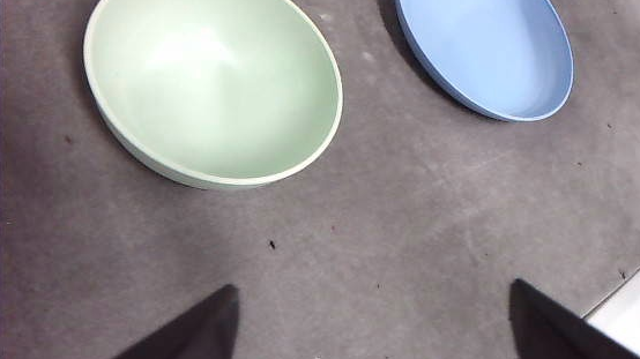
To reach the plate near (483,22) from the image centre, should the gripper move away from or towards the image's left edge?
away from
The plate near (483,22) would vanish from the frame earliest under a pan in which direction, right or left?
left
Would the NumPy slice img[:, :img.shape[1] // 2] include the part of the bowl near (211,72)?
yes
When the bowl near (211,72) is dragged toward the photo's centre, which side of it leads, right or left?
right
